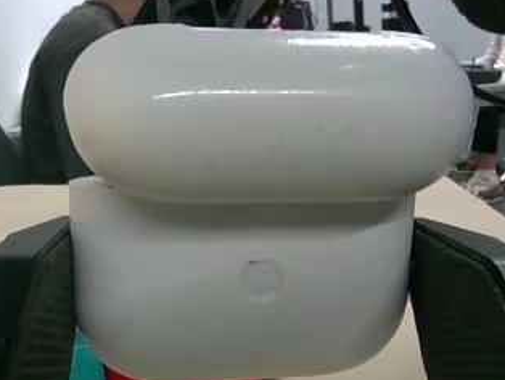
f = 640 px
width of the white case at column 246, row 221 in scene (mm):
50
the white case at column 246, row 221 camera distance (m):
0.087
